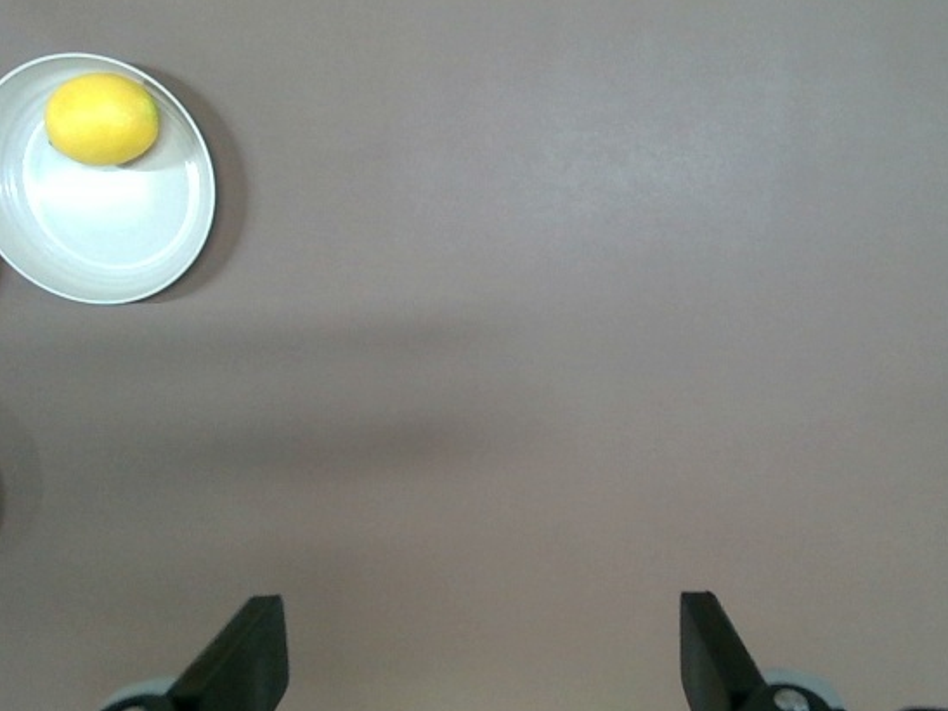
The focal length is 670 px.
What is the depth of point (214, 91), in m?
0.550
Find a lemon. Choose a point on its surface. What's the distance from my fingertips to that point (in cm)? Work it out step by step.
Where the fingertips would meet: at (485, 602), depth ~ 16.4 cm
Lemon: at (103, 118), depth ~ 49.0 cm
Ahead = object depth - fingertip depth = 49.0 - 16.4 = 32.6 cm
Right of the fingertips ~ -30.4 cm
Down from the fingertips ~ -23.6 cm
Straight-line distance = sqrt(ahead**2 + right**2 + down**2) = sqrt(32.6**2 + (-30.4)**2 + (-23.6)**2) = 50.4 cm
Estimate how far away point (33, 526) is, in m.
0.607
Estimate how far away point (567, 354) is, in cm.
59.3
